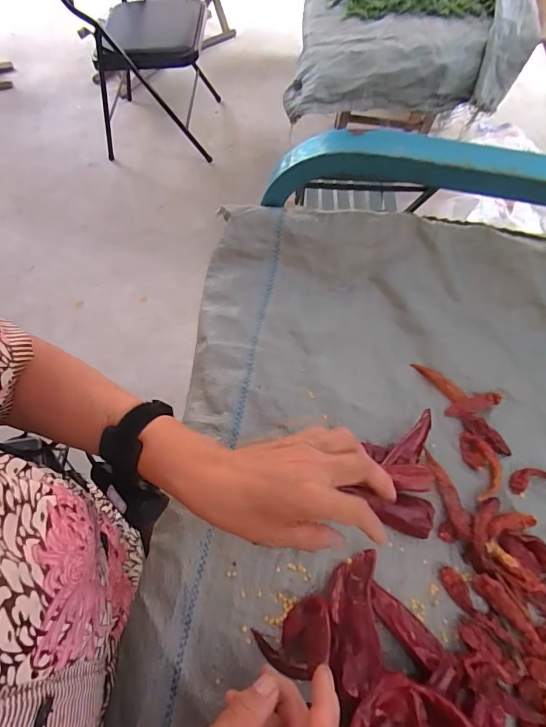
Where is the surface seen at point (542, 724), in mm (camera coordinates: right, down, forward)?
(194, 268, 349)

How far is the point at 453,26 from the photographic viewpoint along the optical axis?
4.693ft

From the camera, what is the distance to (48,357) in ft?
1.057

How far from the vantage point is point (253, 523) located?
0.970 feet

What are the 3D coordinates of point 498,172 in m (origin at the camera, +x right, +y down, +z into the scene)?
(0.208, -0.185, 0.424)

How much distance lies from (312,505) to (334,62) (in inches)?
62.05

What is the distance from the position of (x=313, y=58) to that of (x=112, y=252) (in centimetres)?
97.7

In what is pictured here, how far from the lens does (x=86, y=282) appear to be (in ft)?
4.776

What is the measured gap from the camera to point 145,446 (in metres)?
0.305

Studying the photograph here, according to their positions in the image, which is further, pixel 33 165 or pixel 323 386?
pixel 33 165

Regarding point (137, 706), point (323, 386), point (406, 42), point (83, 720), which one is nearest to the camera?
point (83, 720)

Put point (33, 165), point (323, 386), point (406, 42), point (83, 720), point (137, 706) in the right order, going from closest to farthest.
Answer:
point (83, 720) < point (137, 706) < point (323, 386) < point (406, 42) < point (33, 165)

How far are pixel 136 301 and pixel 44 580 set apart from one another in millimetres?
1363

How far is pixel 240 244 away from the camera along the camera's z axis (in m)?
0.499

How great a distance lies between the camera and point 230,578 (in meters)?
0.372

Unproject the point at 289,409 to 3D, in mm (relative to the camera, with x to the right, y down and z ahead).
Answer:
(10, 46, 437)

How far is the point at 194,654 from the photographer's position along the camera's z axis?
0.345m

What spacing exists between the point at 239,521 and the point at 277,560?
11.3cm

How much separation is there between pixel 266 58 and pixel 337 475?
2.407 metres

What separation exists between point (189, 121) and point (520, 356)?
1866mm

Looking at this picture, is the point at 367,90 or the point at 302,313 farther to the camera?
the point at 367,90

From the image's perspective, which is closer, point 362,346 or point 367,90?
point 362,346

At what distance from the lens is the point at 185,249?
5.352 ft
